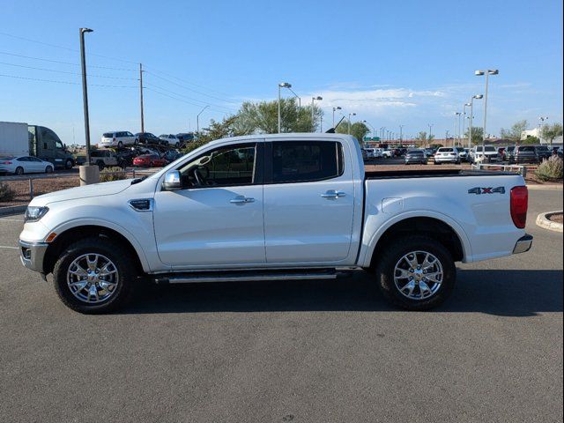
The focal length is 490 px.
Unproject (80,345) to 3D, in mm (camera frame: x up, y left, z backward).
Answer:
(-1254, 1880, -4602)

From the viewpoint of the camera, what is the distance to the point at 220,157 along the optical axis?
5.61 meters

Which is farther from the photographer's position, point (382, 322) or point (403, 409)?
point (382, 322)

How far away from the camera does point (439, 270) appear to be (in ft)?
17.6

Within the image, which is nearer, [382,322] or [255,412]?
[255,412]

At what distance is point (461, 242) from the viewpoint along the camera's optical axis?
5.47 meters

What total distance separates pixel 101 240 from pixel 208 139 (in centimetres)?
2553

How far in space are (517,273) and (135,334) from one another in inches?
210

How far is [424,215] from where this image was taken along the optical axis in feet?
17.4

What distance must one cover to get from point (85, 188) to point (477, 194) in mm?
4451

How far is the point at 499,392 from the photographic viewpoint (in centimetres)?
362

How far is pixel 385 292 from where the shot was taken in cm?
540

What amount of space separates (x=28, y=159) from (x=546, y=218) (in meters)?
33.1

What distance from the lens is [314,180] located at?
17.9 feet

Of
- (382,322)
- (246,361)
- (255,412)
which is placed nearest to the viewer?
(255,412)

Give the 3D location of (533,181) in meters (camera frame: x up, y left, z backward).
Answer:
(1.47, -12.14, -23.78)

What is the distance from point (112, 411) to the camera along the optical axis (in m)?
3.46

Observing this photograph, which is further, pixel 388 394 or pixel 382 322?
pixel 382 322

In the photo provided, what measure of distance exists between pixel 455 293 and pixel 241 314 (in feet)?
8.79

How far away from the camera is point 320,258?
5.45m

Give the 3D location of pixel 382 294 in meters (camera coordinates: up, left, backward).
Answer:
(-0.99, -1.18, -5.84)

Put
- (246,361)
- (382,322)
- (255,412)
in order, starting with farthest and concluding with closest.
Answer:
(382,322) → (246,361) → (255,412)

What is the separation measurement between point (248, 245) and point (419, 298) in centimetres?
196
